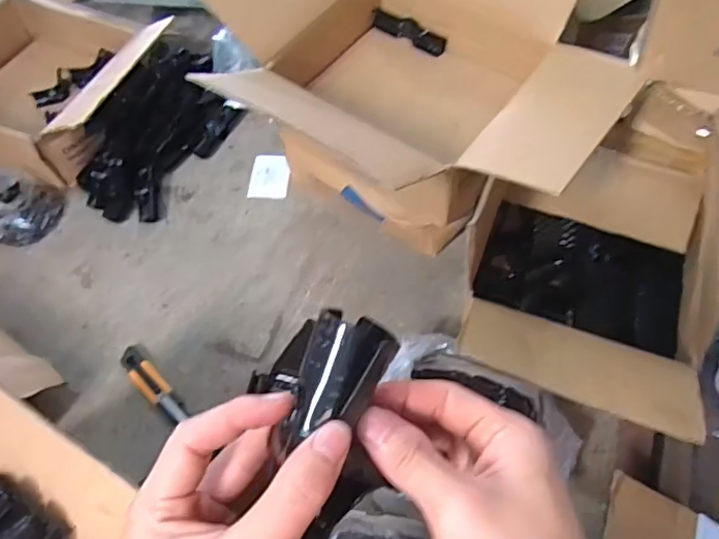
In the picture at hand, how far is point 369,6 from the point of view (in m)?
0.926

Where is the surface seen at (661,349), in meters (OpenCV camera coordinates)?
(0.399, 0.106, 0.757)

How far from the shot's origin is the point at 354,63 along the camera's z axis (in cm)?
91.5

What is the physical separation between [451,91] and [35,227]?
28.51 inches

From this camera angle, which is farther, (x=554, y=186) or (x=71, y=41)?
(x=71, y=41)

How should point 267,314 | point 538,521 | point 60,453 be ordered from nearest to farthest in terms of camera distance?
point 538,521 < point 60,453 < point 267,314

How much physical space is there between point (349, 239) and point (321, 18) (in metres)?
0.338

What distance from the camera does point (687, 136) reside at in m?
0.783

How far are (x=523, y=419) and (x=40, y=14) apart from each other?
1345mm

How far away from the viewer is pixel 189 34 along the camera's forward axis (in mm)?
1233

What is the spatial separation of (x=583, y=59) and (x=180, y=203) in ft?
2.243

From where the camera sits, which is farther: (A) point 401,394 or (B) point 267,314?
(B) point 267,314

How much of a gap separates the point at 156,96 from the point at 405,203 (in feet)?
1.635

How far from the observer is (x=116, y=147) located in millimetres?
1022

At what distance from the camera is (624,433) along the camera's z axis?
0.764 metres

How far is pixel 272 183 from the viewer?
1.027m

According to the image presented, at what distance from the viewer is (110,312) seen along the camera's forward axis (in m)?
0.918

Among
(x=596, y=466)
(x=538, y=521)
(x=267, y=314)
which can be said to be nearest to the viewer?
(x=538, y=521)

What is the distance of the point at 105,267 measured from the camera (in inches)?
37.83

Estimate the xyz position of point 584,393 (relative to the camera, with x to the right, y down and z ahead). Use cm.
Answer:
(23.9, 13.2, 61.1)

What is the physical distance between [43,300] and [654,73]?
0.934 m

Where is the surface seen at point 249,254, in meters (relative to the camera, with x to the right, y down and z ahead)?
(-0.180, -0.024, 0.966)

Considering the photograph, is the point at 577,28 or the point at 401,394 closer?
the point at 401,394
